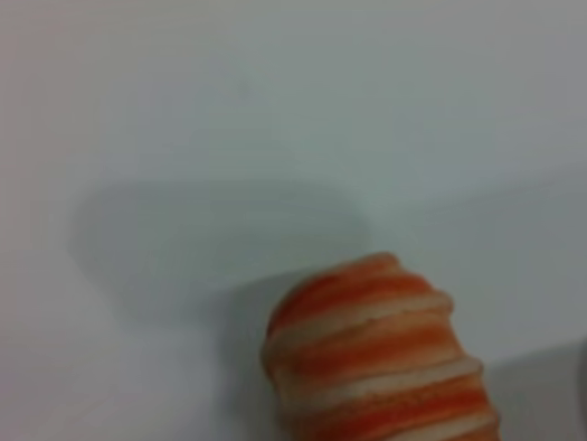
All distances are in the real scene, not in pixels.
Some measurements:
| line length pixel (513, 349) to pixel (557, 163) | 8.3 centimeters |
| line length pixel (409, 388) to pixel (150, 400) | 9.7 centimeters |
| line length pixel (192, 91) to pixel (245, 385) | 12.4 centimeters |
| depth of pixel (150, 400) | 24.1 centimeters |
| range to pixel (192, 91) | 28.6 centimeters |
